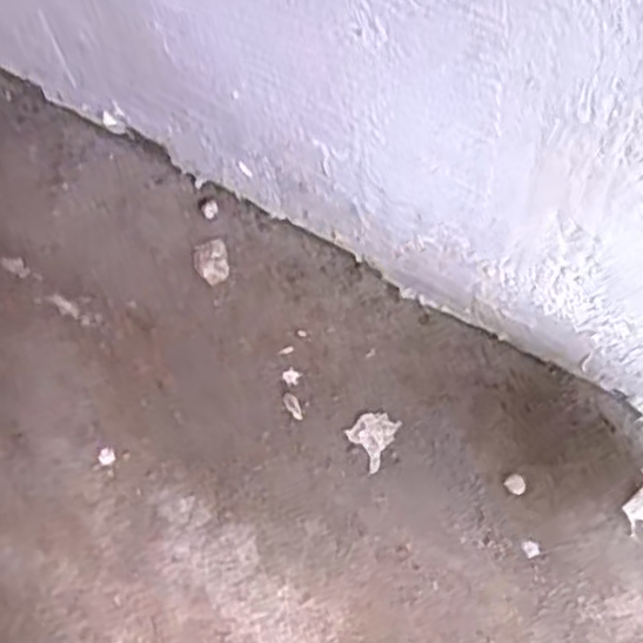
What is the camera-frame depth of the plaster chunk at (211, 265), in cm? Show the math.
Edge pixels: (213, 239), (213, 286)
True size parallel to the image plane: about 3.9 cm
Size in the image = 286 - 239 = 47 px
Focal length: about 800 px
Distance from the camera = focal length * true size / size in the image = 800 * 3.9 / 47 = 66.4 cm
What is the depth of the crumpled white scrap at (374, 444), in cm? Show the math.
Edge pixels: (397, 420), (370, 474)
True size parallel to the image plane: about 4.5 cm
Size in the image = sqrt((397 - 370)^2 + (474 - 420)^2) = 60 px
Distance from the camera = focal length * true size / size in the image = 800 * 4.5 / 60 = 60.0 cm
